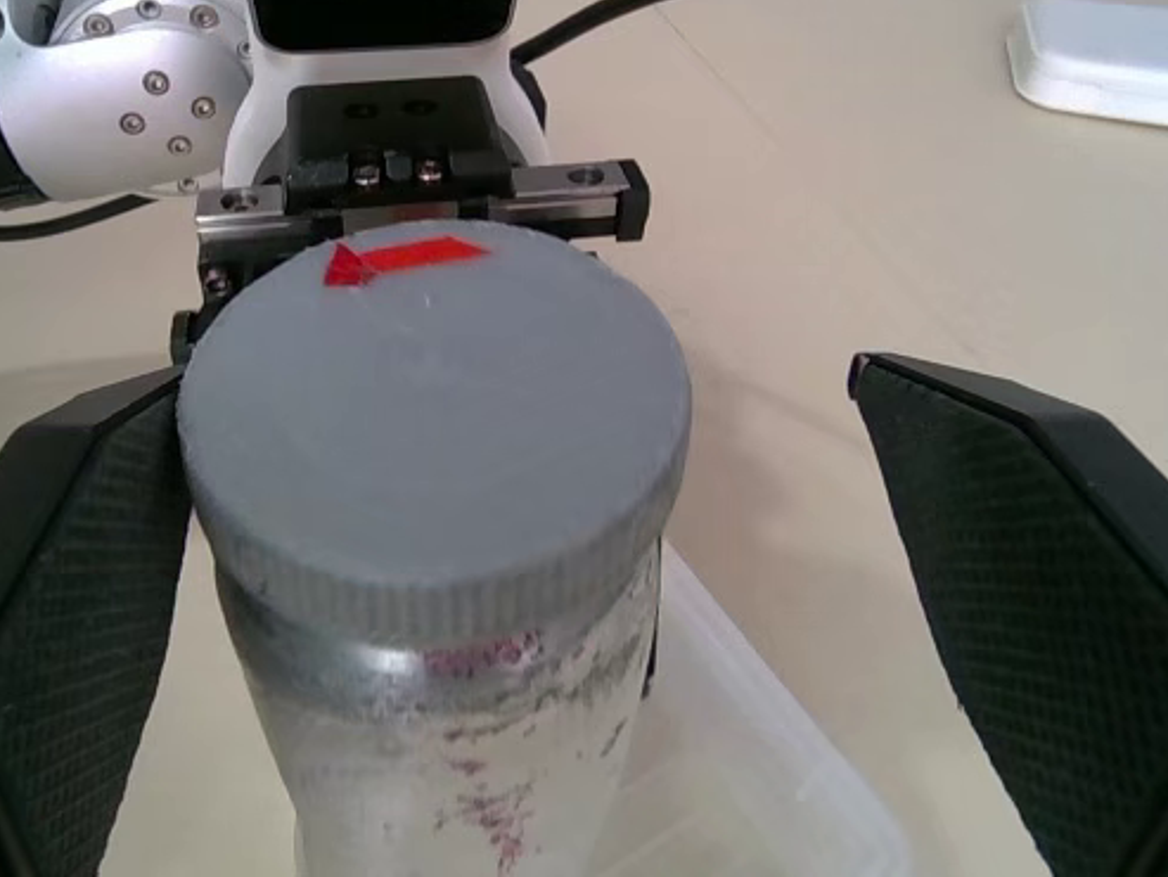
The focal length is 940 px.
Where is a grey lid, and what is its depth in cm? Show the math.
Location: (437, 456)
Edge pixels: (187, 474), (687, 390)
Size in the image = sqrt((687 - 187)^2 + (474 - 390)^2) = 507 px
Physical size: about 4.6 cm
Distance from the camera = focal length * physical size / size in the image = 940 * 4.6 / 507 = 8.5 cm
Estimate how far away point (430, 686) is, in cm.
7.9
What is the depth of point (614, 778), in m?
0.110
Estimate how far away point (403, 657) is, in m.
0.078
